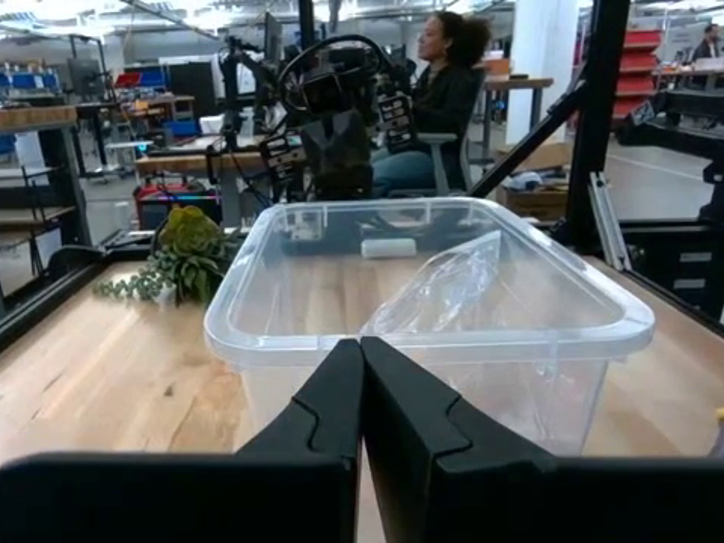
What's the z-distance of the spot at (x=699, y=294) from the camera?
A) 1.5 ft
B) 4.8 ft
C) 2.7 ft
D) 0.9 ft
C)
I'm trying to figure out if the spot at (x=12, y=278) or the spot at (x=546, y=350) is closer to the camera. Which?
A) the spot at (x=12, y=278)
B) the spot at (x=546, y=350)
B)
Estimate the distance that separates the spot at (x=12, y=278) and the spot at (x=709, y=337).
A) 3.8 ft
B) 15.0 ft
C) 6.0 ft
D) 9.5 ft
C)
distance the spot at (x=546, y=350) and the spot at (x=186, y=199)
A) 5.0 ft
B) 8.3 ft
B)
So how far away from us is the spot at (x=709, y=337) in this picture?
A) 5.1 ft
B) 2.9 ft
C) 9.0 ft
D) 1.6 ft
D)
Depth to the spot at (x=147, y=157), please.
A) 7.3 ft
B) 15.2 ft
A)
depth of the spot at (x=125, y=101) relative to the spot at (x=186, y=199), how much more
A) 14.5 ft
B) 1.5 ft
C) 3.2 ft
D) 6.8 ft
D)
